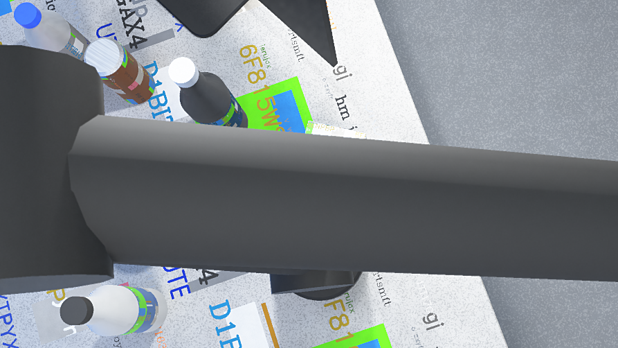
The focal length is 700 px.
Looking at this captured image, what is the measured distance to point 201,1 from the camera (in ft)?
3.368

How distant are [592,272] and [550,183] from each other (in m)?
0.060

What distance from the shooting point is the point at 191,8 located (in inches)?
40.39

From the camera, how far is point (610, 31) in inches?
63.41

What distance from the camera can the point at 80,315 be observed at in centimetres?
73.2

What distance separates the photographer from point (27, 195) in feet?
0.954

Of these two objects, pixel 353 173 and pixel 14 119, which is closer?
pixel 14 119

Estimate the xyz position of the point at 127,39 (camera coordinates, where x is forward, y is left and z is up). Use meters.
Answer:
(1.039, 0.270, 0.201)

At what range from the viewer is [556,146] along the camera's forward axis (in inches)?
61.99

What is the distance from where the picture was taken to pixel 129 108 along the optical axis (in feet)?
3.338

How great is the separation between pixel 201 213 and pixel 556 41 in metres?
1.477

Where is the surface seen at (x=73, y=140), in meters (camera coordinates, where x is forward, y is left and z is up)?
(0.312, 0.105, 0.015)

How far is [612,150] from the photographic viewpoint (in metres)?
1.560

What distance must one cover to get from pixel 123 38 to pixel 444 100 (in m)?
0.831

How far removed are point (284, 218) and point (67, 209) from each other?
9.7cm

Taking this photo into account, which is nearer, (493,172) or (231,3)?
(493,172)

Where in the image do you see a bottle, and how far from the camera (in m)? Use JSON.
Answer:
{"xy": [50, 31], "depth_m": 0.903}

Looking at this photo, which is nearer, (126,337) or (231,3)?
(126,337)

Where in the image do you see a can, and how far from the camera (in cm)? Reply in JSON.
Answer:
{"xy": [120, 70], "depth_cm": 89.6}
